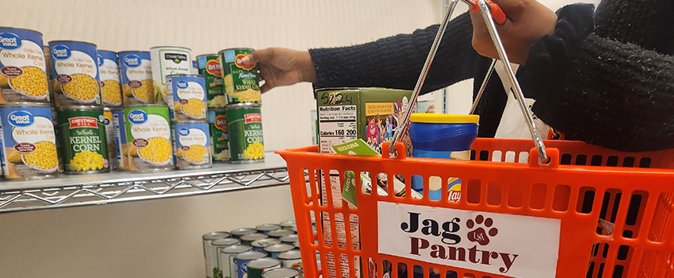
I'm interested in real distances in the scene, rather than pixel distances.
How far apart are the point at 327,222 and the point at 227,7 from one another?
3.02 ft

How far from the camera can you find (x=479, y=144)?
1.72 feet

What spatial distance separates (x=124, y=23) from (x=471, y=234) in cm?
106

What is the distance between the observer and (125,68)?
31.3 inches

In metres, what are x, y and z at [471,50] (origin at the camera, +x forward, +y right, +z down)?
(0.81, 0.32, -0.21)

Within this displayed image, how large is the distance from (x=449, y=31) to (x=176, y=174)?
26.7 inches

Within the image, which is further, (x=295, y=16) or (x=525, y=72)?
(x=295, y=16)

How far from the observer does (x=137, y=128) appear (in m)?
0.71

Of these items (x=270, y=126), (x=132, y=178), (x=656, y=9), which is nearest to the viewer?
(x=656, y=9)

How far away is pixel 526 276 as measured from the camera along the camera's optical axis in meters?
0.30

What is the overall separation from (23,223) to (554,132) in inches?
48.3

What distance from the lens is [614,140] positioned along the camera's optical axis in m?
0.34

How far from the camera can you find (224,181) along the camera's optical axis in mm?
767

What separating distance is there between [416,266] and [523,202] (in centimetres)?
16

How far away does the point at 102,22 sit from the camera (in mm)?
939

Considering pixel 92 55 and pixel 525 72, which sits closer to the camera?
pixel 525 72

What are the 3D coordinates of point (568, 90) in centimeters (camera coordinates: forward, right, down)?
(33, 22, -5)

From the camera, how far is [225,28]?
1.10m

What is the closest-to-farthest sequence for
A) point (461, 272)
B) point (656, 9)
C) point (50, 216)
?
1. point (461, 272)
2. point (656, 9)
3. point (50, 216)

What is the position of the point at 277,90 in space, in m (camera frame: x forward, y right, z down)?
(1.20, -0.21, -0.17)

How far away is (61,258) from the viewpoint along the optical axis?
0.94 meters

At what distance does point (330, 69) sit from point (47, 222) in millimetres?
849

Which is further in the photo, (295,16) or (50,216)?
(295,16)
